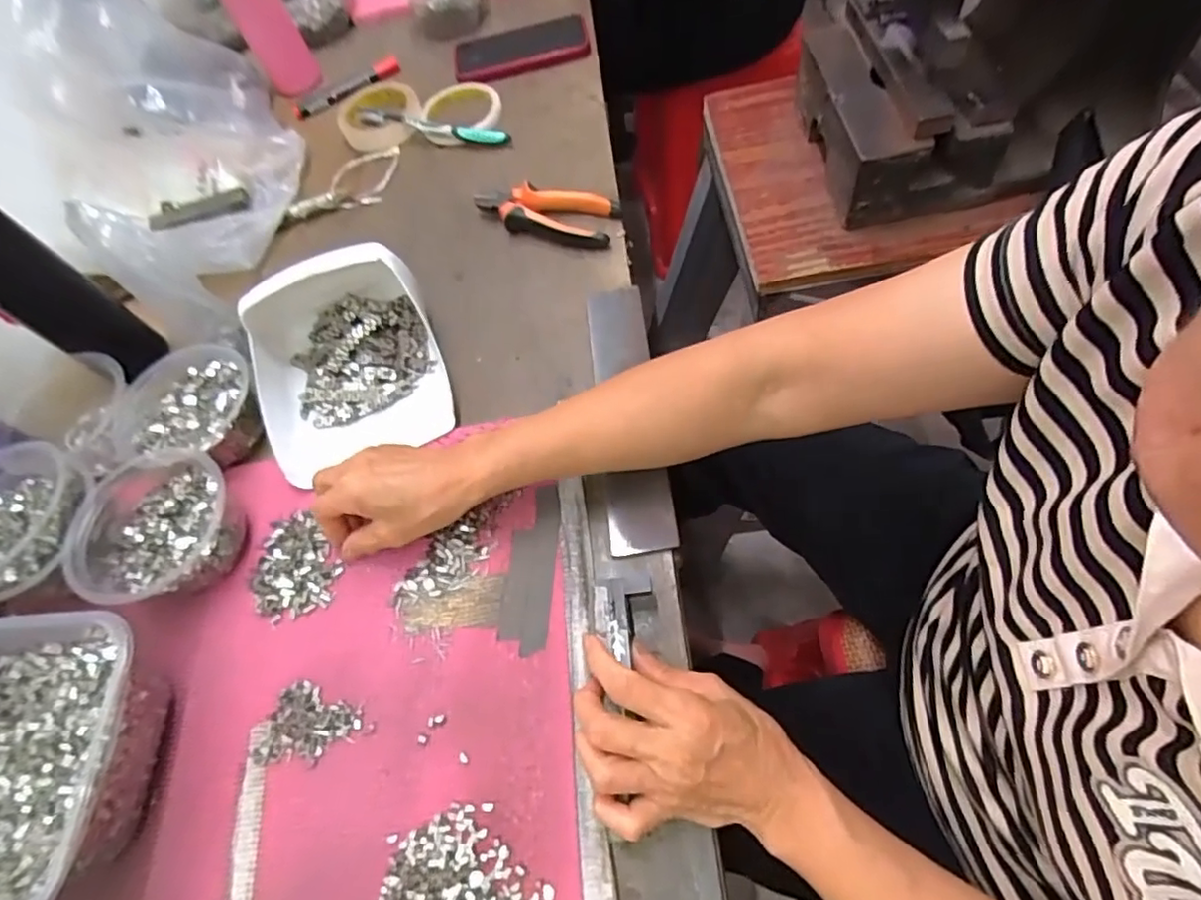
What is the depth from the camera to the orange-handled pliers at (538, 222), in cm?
60.6
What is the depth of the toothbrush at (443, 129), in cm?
69.5
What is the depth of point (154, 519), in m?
0.437
